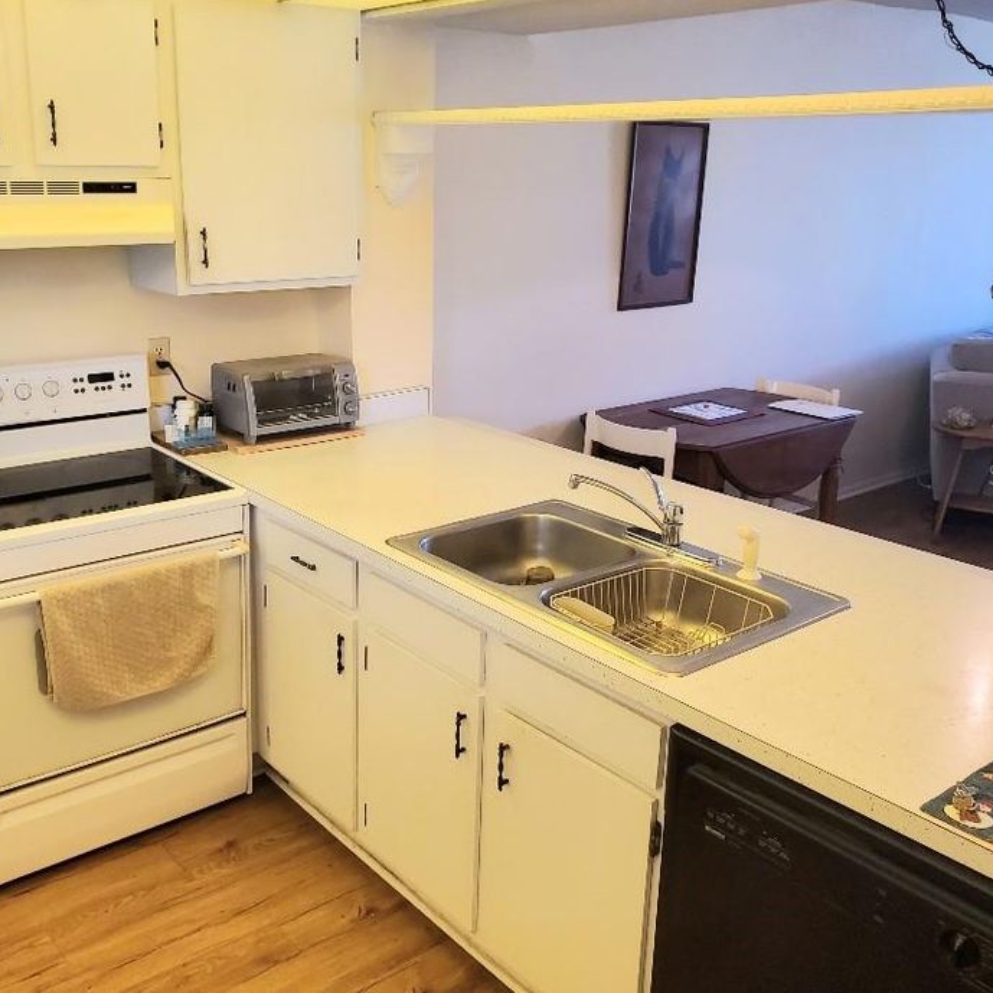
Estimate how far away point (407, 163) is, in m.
3.18
